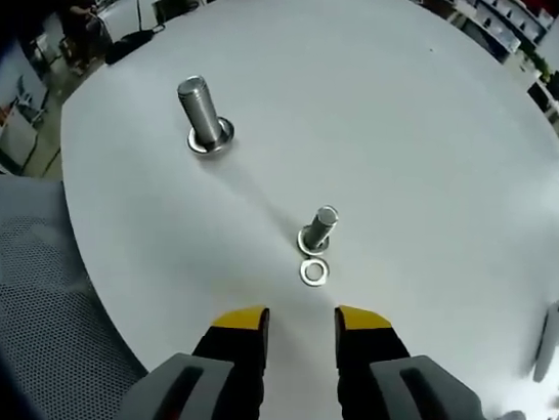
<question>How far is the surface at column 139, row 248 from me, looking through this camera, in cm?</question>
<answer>The surface at column 139, row 248 sits about 14 centimetres away.</answer>
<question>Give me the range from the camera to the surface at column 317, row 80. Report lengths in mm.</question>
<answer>I'd estimate 197 millimetres.</answer>
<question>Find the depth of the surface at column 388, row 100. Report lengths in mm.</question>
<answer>Its depth is about 189 millimetres.</answer>
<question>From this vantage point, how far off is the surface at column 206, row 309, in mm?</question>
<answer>Somewhere near 128 millimetres.</answer>
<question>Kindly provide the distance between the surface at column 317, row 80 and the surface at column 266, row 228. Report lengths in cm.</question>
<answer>About 16 centimetres.</answer>
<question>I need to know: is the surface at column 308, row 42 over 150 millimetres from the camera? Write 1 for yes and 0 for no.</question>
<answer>1</answer>
